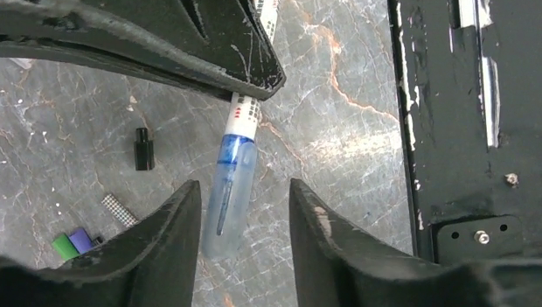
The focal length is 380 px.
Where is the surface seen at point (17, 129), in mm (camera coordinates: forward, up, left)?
(293, 19, 207)

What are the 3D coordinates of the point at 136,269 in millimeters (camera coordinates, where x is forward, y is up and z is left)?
(67, -21, 24)

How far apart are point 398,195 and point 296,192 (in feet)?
0.706

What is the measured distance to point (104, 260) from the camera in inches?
2.90

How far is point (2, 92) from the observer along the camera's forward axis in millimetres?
287

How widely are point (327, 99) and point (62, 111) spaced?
0.213 m

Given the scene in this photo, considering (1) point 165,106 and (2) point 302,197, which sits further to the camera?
(1) point 165,106

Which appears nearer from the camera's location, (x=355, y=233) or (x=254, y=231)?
(x=355, y=233)

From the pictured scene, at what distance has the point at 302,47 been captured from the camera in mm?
294

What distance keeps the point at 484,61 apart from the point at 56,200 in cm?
36.3

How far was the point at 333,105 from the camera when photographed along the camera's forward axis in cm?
30.4

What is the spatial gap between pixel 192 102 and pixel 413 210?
0.203 m

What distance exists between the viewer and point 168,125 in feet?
0.983

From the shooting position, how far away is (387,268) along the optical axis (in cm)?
6.9

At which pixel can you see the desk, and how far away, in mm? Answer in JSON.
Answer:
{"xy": [4, 149], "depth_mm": 295}

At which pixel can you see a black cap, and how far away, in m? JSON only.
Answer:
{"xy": [144, 149], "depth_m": 0.292}

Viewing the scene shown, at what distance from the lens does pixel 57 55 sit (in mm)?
100

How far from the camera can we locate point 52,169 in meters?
0.301
